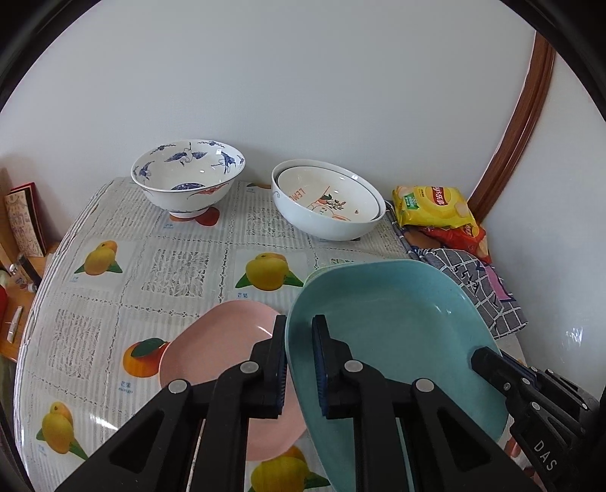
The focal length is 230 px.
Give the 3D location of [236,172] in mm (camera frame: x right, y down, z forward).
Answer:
(-97, -141, 331)

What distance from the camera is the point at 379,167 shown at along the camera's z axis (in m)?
0.476

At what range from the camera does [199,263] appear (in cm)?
28.4

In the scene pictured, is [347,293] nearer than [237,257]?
Yes

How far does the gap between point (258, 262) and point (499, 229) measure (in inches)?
27.28

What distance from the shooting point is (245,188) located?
0.425 meters

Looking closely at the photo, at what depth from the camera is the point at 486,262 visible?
41.4 centimetres

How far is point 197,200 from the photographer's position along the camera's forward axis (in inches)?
11.11

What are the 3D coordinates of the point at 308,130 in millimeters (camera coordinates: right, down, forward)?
(17, -257, 396)

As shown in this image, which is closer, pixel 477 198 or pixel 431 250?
pixel 431 250

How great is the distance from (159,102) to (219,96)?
4.59 inches

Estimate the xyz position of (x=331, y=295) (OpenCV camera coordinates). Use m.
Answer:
(0.020, 0.020, 0.143)

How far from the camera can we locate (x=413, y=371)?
128 mm

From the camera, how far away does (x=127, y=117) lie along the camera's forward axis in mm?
289

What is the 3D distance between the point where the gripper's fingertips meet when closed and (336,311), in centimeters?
2.7

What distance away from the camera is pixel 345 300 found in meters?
0.149

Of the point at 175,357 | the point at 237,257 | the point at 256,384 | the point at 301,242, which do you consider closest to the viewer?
the point at 256,384

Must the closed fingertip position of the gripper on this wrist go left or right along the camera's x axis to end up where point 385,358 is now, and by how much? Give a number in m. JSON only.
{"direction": "right", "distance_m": 0.055}

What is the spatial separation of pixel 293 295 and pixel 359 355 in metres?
0.168

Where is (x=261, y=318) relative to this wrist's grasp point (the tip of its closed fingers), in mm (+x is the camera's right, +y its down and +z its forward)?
(-39, 22, 105)

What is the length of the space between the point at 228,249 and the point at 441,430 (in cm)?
30.9

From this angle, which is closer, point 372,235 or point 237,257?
point 237,257

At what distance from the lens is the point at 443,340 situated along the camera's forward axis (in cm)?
14.0

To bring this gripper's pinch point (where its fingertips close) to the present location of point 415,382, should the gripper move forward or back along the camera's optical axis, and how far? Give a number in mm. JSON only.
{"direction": "back", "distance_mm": 63}

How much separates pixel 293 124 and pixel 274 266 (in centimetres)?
27.9

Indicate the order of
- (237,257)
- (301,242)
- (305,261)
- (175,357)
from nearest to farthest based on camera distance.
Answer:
(175,357) < (237,257) < (305,261) < (301,242)

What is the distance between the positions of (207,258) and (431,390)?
290mm
